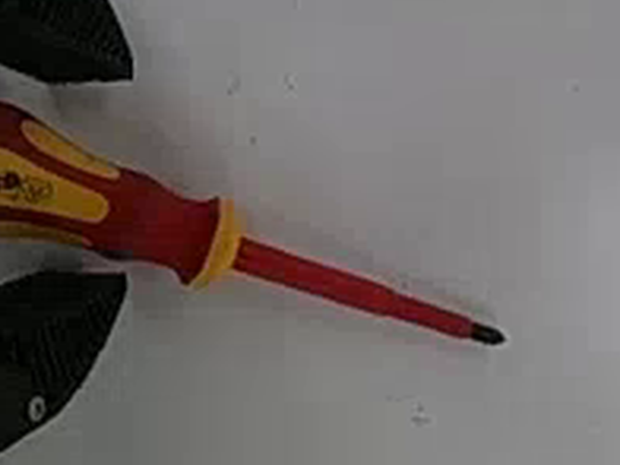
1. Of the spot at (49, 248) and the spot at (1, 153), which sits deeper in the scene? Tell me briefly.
Farther: the spot at (49, 248)
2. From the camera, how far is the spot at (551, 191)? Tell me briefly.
Roughly 23.0 cm.
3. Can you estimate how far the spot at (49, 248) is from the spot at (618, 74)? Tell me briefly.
Estimated: 19.3 cm.
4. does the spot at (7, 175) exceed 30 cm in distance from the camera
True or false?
false
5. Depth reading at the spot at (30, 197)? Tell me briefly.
Estimated at 15.7 cm.
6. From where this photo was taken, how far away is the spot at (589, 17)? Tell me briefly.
Roughly 22.6 cm.
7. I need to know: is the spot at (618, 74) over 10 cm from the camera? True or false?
true
